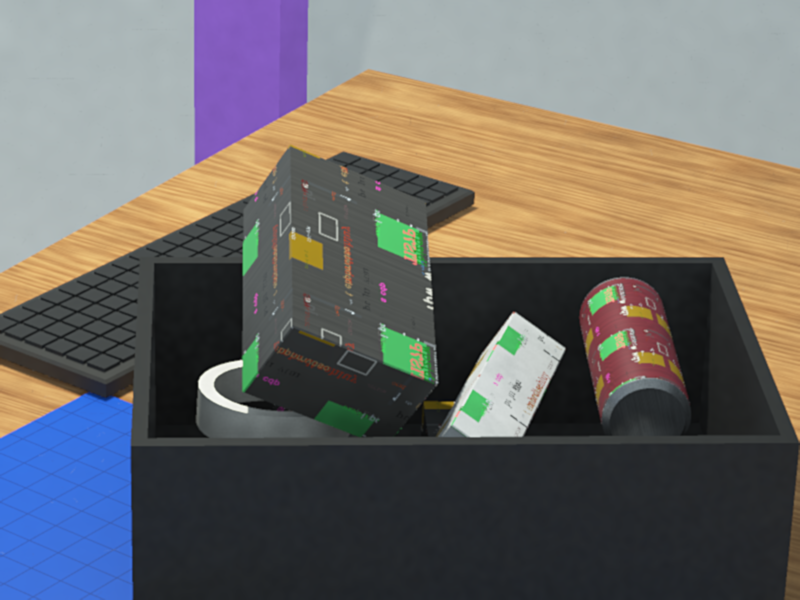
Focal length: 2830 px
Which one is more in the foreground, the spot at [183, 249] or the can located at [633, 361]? The can located at [633, 361].
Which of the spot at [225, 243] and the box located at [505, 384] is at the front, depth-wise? The box located at [505, 384].
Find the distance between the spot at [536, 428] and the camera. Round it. Approximately 1.9 m.
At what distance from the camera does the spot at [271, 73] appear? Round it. Approximately 3.5 m.
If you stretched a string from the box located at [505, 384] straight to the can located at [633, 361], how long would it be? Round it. Approximately 0.1 m.
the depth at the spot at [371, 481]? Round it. Approximately 1.6 m.
